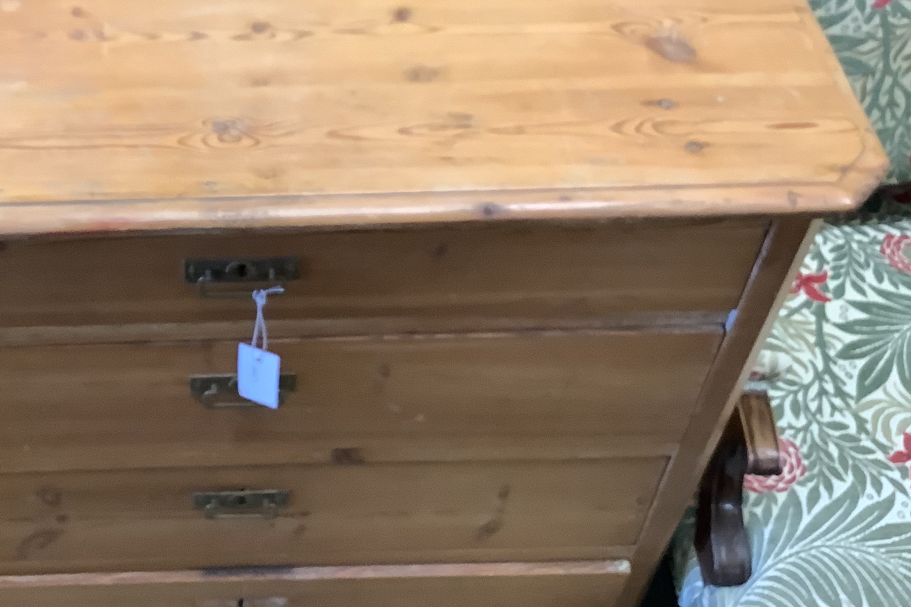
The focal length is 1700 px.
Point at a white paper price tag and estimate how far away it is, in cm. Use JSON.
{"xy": [259, 359], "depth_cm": 143.0}
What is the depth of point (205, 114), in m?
1.374
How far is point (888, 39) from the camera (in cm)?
175.4
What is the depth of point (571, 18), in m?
1.448
